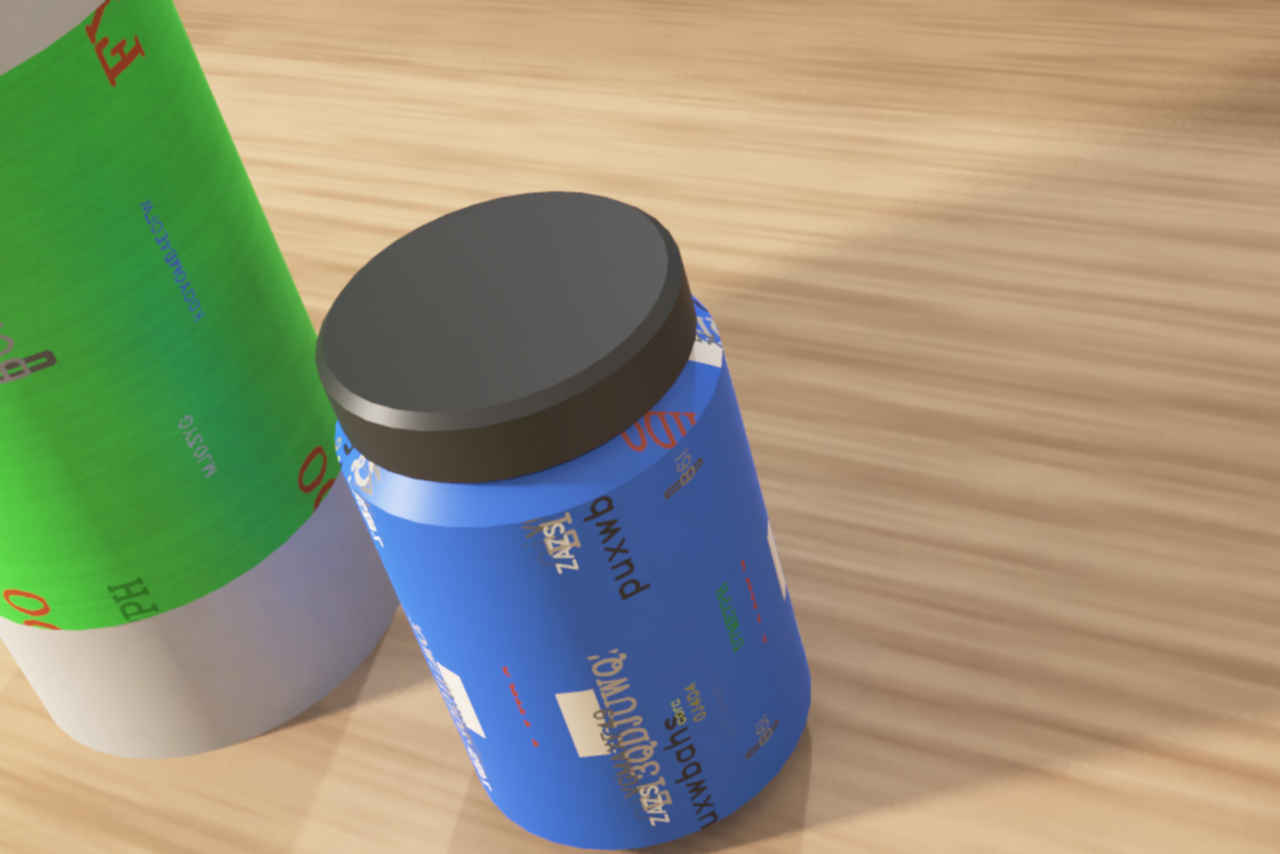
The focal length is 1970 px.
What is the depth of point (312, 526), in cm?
40.4
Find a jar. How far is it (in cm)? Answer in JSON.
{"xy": [570, 514], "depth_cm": 31.1}
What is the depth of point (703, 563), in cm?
33.1
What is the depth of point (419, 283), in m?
0.332
